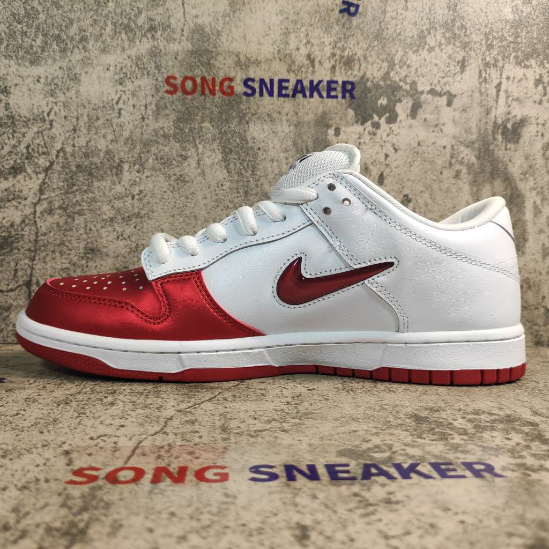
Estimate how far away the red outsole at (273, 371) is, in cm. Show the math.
Opposite edges: (26, 351), (519, 378)
Real size ≈ 30.0 cm
Apparent size = √((519 − 26)² + (378 − 351)²) = 494 px
Focal length ≈ 530 px
Distance = focal length × real size ÷ apparent size = 530 × 30.0 ÷ 494 = 32.2 cm
